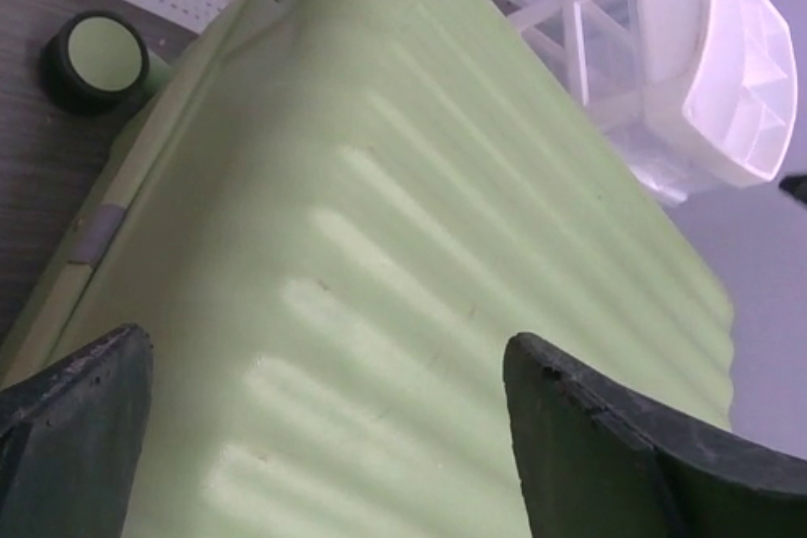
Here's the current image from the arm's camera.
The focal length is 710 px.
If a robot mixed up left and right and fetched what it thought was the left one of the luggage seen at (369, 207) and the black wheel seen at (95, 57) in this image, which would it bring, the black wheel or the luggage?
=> The luggage.
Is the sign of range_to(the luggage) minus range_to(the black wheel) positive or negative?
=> Negative.
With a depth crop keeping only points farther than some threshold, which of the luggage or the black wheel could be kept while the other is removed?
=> The black wheel.
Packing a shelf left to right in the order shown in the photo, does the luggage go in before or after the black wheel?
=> After.
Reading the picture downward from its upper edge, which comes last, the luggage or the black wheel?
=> The luggage.
